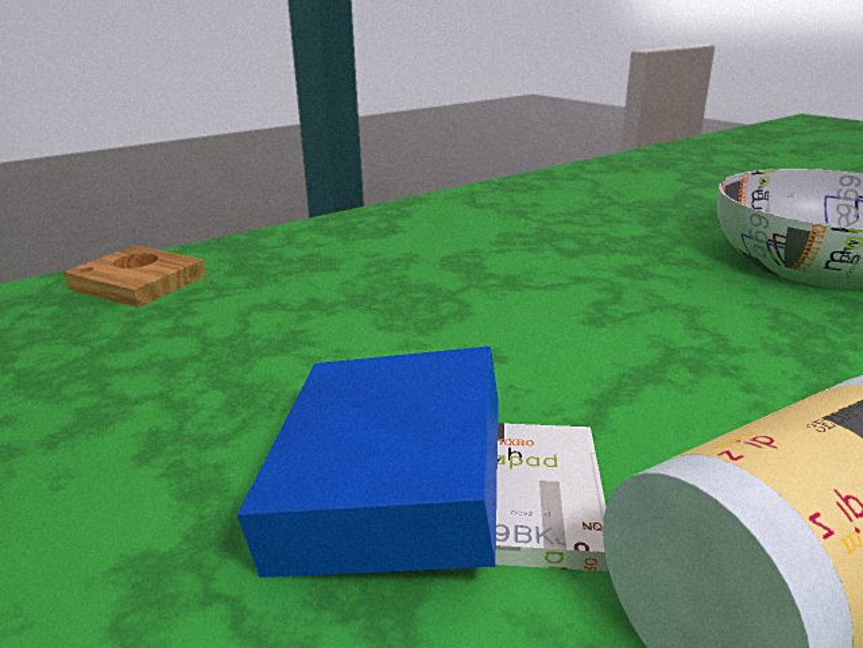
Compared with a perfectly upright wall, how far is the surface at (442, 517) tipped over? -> 0°
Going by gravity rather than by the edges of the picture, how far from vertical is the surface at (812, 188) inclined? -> 11°
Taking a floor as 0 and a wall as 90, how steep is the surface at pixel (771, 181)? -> 85°
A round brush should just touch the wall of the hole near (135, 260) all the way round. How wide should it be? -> 2.9 cm
